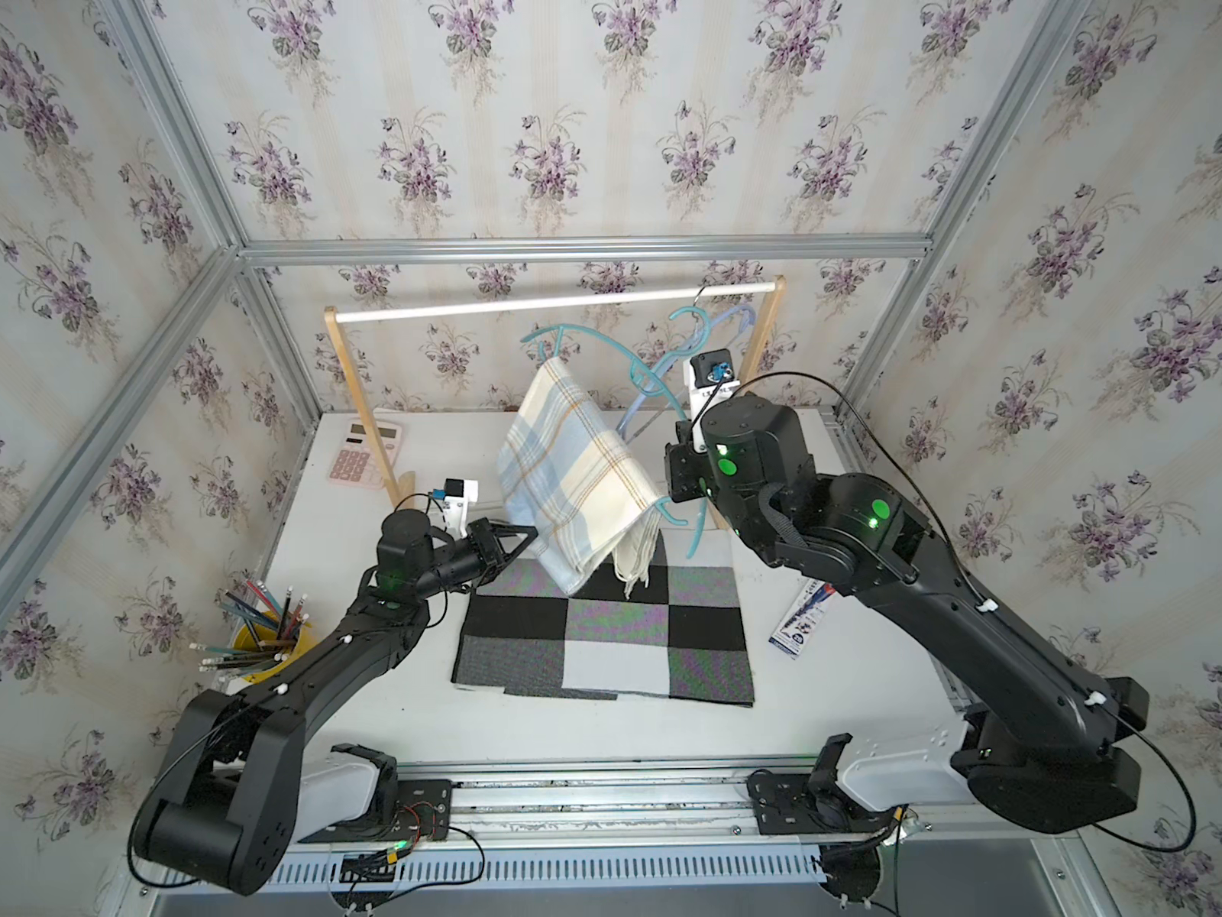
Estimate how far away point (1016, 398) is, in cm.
83.7
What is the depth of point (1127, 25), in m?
0.670
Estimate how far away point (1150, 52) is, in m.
0.650
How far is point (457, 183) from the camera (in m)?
0.911
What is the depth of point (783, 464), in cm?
40.8
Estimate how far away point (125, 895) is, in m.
0.705
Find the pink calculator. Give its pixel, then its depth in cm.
(354, 462), 111.7 cm
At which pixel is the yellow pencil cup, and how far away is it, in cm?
(251, 630), 80.2 cm
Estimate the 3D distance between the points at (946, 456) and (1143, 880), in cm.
60.4
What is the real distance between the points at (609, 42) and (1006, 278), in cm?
68.8
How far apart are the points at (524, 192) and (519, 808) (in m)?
0.937
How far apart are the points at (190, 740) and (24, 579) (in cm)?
30.1
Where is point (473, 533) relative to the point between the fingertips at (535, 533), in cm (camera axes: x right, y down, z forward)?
-7.6, -1.0, -7.9
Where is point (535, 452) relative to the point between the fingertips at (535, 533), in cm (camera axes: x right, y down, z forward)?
0.2, -11.6, -1.5
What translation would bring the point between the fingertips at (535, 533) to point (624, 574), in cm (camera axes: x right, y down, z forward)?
12.7, 5.6, -1.6
